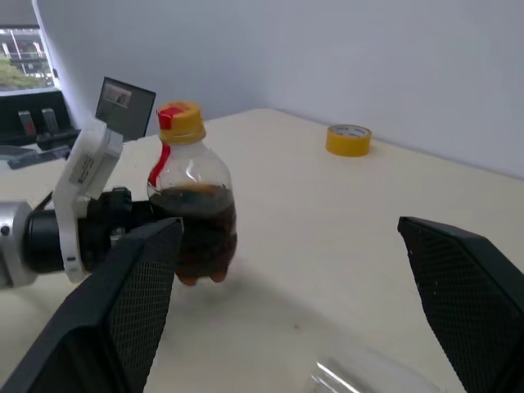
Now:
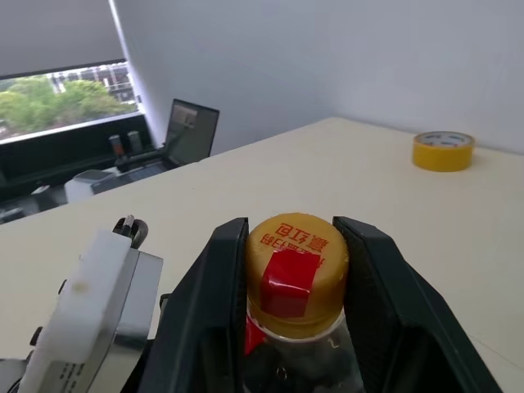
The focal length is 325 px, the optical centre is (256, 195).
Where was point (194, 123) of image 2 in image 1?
[128, 103]
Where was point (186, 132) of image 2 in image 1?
[116, 112]
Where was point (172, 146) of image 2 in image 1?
hidden
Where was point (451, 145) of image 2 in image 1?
[355, 136]
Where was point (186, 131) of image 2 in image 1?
[116, 111]
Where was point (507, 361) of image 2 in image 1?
[377, 278]
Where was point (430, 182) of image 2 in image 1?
[338, 164]
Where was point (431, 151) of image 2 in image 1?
[339, 139]
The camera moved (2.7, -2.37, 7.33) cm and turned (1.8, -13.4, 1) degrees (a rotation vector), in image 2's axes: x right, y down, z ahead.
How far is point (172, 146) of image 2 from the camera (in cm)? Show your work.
Same point in image 1: hidden, so can't triangulate
Depth ≈ 102.1 cm
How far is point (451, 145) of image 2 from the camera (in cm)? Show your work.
Same point in image 1: (355, 136)
Lens distortion: small
Without the rotation = (355, 136) rotated by (-1.8, 13.4, -1) degrees = (444, 138)
Disparity in x = 444 - 451 = -7 px, too small to triangulate
Depth ≈ 52.9 cm
